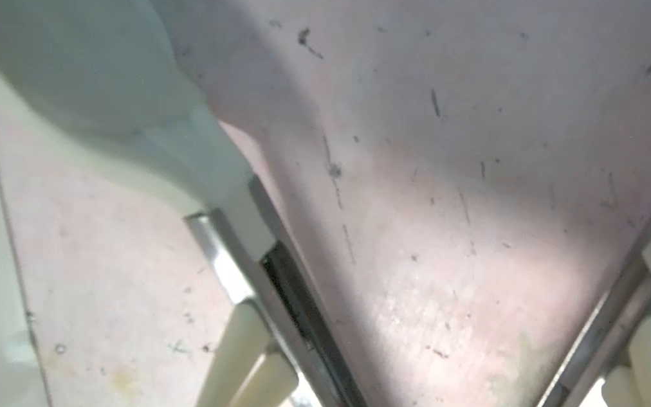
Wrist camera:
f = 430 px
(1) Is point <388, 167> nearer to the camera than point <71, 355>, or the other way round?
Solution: point <388, 167>
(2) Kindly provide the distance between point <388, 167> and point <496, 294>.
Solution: 39 mm
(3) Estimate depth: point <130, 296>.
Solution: 129 mm
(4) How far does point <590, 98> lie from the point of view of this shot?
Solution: 78 mm
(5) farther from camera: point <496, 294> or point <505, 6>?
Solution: point <496, 294>
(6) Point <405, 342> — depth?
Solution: 111 mm
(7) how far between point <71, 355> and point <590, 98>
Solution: 148 mm
